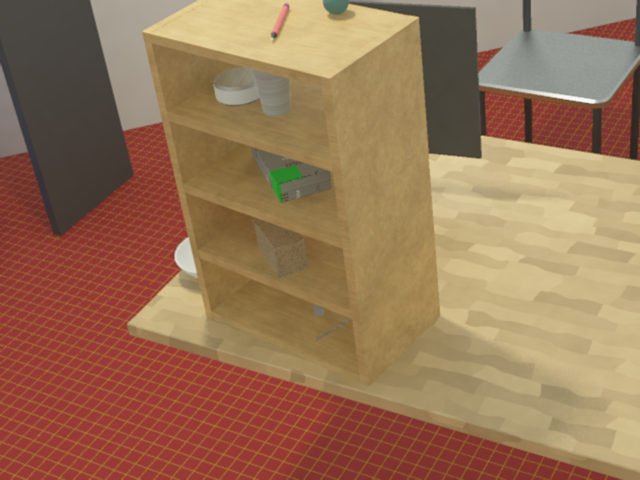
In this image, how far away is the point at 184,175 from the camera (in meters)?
1.97

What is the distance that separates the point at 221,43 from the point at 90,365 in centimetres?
176.0

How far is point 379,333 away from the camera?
1909 mm

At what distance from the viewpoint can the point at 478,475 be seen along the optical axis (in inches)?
108.13

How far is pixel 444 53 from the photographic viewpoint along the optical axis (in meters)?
2.20

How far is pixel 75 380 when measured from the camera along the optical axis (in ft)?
10.59

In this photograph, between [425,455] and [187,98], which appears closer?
[187,98]

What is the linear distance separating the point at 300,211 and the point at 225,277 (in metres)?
0.34

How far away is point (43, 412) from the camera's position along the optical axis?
3.13 meters

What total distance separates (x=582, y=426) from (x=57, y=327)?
2067mm

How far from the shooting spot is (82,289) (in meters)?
3.60

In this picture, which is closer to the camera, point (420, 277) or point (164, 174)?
point (420, 277)

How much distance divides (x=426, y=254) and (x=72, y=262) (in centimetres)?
204.7

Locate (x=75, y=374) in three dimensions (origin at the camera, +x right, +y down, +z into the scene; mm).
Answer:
(-716, 394, 3251)

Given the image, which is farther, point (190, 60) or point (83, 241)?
point (83, 241)

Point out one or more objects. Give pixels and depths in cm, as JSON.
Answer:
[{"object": "pen", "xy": [280, 21], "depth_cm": 175.8}, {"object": "box", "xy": [281, 247], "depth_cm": 191.9}]

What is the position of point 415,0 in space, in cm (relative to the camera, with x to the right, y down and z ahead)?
(38.5, -96.6, 447.6)

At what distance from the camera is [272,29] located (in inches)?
69.31
